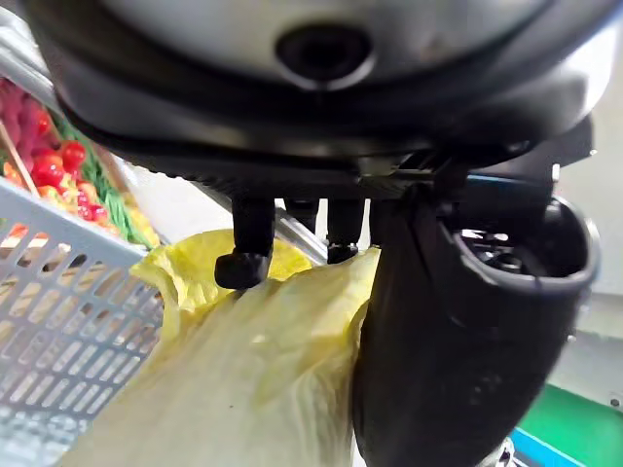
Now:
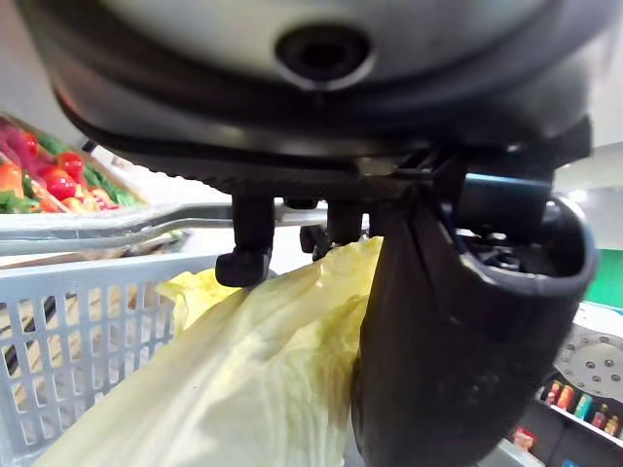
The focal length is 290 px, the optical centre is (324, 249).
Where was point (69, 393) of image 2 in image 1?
out of view
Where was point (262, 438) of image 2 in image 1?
out of view
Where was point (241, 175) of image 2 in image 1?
on the gripper
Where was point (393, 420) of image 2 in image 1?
on the gripper
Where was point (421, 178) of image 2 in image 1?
on the gripper
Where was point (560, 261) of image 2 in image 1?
on the gripper
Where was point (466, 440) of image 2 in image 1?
on the gripper
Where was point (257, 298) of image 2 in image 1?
moved
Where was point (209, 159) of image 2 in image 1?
on the gripper
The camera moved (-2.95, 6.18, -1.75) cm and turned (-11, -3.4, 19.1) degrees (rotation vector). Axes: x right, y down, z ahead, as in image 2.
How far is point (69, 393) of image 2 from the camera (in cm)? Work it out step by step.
In image 1: out of view, so can't triangulate
Estimated depth ≈ 24.1 cm
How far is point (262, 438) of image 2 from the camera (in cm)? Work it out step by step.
In image 1: out of view, so can't triangulate
Estimated depth ≈ 8.2 cm
